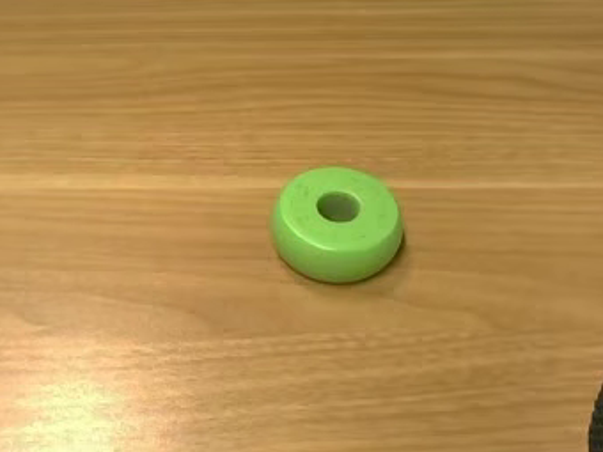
Is it the case that the spot at pixel (x=190, y=387) lies farther from the camera than the spot at pixel (x=117, y=261)?

No

How far away from the viewer does the spot at pixel (x=330, y=312) sit in cm?

26.5 centimetres

Range to the spot at pixel (x=321, y=36) in cm?

40.4 centimetres

